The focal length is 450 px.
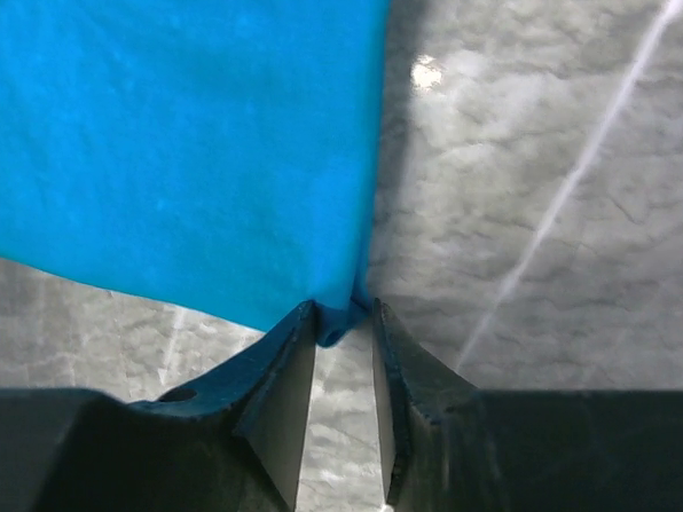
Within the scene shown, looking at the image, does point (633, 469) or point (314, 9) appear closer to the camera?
point (633, 469)

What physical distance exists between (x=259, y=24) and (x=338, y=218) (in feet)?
0.194

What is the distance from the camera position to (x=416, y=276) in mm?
142

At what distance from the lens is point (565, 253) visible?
12.5cm

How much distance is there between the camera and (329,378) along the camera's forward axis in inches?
6.52

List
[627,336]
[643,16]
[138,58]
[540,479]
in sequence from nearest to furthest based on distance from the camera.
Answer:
[540,479] < [643,16] < [627,336] < [138,58]

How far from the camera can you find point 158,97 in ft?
0.489

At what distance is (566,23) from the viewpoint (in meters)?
0.110

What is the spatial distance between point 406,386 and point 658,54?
0.328ft

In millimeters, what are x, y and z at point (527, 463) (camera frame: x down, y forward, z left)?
(14, 30, -13)

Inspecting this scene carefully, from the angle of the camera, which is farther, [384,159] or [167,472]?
[384,159]

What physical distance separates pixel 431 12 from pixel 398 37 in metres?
0.011

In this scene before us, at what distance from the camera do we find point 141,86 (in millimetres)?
150

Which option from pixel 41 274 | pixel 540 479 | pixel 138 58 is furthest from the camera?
pixel 41 274

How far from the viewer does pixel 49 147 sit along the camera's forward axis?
0.173m

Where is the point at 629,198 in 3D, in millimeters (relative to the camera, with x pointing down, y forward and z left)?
(-15, 115, -76)

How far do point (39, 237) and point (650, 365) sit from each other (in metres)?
0.224

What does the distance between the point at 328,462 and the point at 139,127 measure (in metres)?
0.142

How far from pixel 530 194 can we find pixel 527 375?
0.186ft

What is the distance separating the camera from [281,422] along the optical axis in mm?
92

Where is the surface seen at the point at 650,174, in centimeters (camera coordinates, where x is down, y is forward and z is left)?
(-2.1, 11.2, -7.9)

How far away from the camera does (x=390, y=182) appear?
13.7 cm

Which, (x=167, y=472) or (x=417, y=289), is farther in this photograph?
(x=417, y=289)
